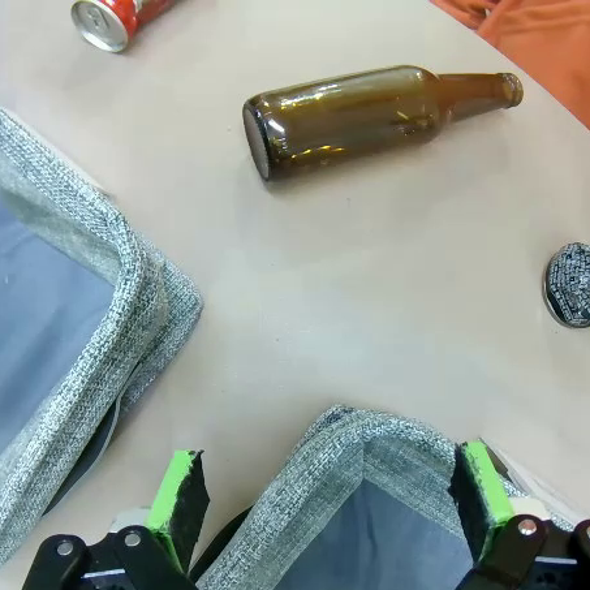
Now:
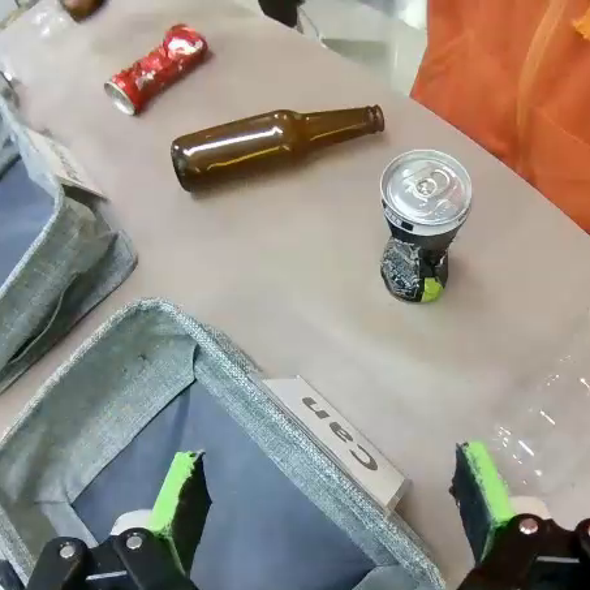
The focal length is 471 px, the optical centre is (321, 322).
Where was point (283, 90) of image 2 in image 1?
[353, 27]
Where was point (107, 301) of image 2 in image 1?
[166, 376]
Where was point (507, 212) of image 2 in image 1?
out of view
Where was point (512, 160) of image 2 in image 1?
out of view
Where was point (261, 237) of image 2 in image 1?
[391, 252]
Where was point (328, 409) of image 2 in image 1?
[524, 473]
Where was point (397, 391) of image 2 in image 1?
[573, 431]
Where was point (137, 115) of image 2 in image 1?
[125, 53]
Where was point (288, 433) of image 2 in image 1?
hidden
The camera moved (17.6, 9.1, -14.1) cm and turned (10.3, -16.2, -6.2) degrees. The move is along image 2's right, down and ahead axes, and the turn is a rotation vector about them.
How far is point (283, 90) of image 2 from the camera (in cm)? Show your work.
In image 1: (353, 27)
Lens distortion: too large to triangulate
Depth by eye ≈ 46.3 cm
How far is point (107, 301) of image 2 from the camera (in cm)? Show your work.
In image 1: (166, 376)
Lens distortion: too large to triangulate
Depth by eye ≈ 40.2 cm
